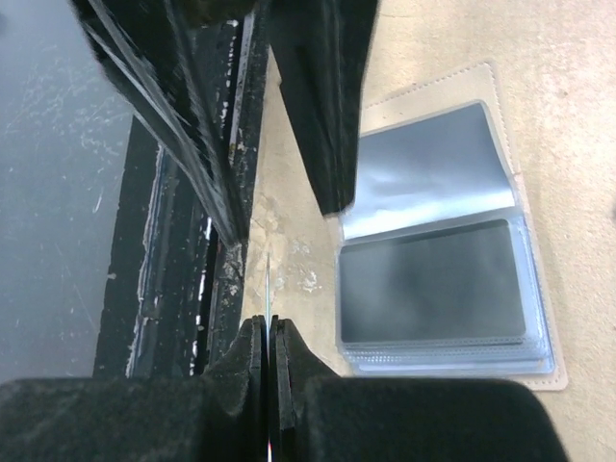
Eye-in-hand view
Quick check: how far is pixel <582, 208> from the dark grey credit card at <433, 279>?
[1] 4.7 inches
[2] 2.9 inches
2

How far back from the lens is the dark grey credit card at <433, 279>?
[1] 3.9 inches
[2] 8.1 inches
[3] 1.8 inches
2

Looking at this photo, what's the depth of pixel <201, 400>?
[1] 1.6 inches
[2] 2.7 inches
1

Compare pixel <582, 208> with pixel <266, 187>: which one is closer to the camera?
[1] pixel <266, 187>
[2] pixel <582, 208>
2

